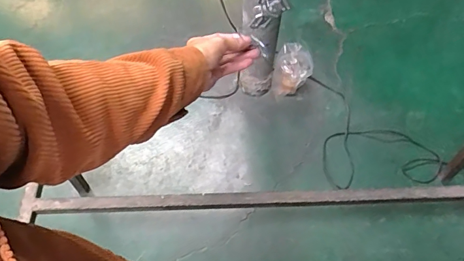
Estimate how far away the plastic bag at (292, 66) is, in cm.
146.1
